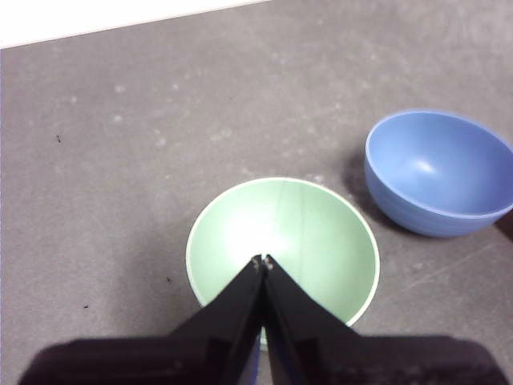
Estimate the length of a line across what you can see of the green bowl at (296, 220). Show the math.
Physical size ≈ 15.0 cm
Edges: (190, 234), (378, 259)
Apparent size = √((378 − 190)² + (259 − 234)²) = 190 px
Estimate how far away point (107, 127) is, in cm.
49.1
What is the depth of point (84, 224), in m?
0.386
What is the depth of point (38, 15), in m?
0.597
